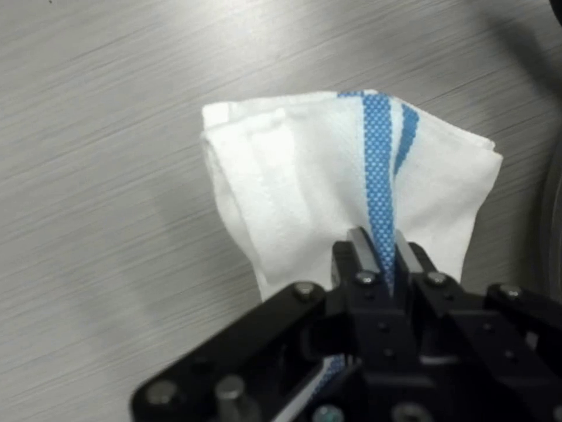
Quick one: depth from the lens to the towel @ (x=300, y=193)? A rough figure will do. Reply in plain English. The towel @ (x=300, y=193) has a depth from the camera of 17 cm.
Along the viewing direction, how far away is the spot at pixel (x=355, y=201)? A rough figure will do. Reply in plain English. The spot at pixel (x=355, y=201) appears at a camera distance of 16 cm.
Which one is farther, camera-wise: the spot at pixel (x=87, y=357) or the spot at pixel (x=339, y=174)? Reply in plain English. Of the spot at pixel (x=87, y=357) and the spot at pixel (x=339, y=174), the more remote from the camera is the spot at pixel (x=87, y=357).
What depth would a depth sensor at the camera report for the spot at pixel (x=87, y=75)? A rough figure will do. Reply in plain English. Along the camera's viewing axis, the spot at pixel (x=87, y=75) is 25 cm out.
